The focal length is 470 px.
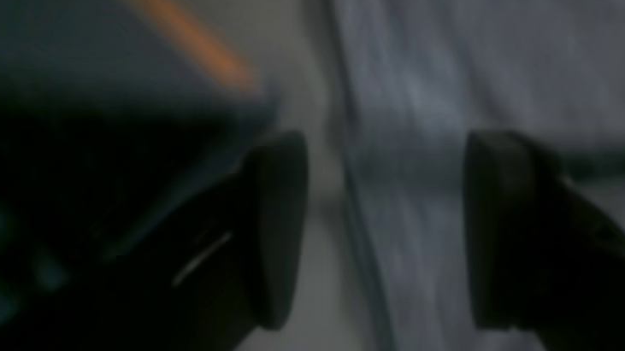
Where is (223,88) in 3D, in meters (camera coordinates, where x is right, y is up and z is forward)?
(-0.039, 0.040, 0.225)

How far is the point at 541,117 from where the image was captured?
19.6cm

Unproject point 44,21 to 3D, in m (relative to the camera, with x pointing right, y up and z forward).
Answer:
(-0.121, 0.071, 0.242)

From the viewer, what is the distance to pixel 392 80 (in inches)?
8.37

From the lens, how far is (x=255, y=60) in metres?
0.227

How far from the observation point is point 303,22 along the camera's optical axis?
22.7 cm

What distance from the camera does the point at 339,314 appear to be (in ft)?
0.642

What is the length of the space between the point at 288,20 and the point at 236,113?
0.052 meters

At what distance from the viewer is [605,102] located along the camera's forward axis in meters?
0.191

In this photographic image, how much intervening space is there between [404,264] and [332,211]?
0.128 feet

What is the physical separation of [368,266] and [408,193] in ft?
0.119

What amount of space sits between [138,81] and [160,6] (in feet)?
0.128

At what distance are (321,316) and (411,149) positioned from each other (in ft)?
0.268

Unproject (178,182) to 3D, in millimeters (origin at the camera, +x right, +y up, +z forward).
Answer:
(-56, -3, 216)

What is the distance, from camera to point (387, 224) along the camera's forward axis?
0.200 metres

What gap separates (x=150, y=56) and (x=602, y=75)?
208mm

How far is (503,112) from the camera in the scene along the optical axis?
19.9cm

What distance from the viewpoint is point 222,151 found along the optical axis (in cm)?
21.7
